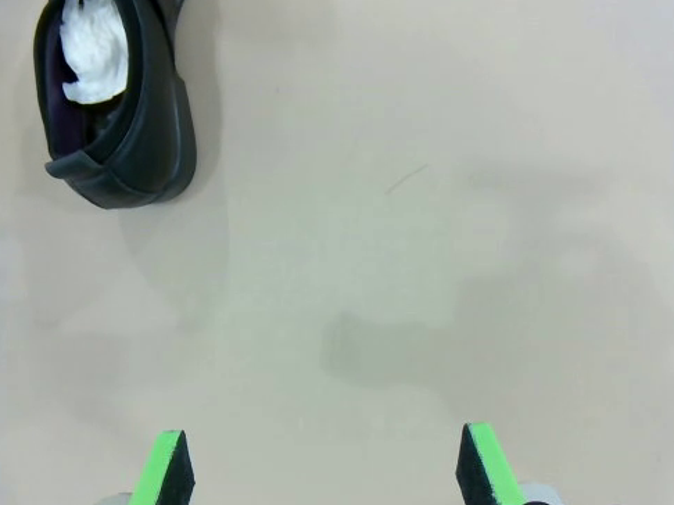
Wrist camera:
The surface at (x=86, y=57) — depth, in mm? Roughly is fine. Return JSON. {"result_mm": 247}
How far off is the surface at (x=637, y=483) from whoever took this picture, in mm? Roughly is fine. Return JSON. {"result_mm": 276}
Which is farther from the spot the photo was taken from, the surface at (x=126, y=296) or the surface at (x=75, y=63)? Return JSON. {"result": "surface at (x=126, y=296)"}
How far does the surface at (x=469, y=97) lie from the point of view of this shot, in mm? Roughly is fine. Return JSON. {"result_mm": 279}
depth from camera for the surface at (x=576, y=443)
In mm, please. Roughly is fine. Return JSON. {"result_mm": 281}
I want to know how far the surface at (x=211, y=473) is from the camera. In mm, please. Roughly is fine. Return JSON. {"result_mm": 311}
